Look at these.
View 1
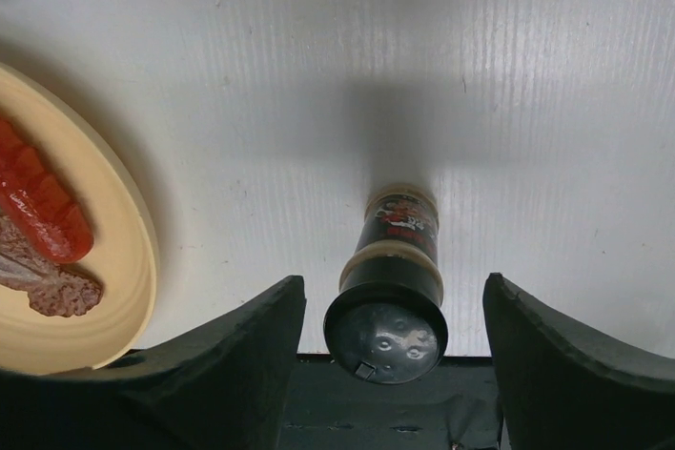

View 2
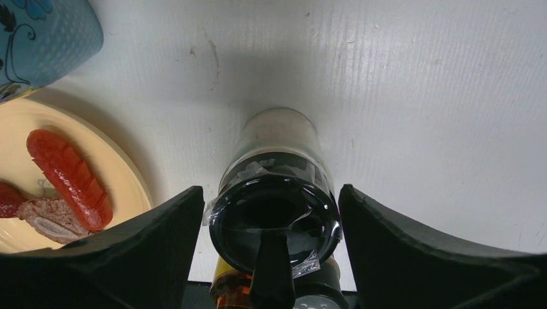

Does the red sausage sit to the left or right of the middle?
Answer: Left.
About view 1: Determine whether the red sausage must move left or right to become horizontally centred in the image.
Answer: Right.
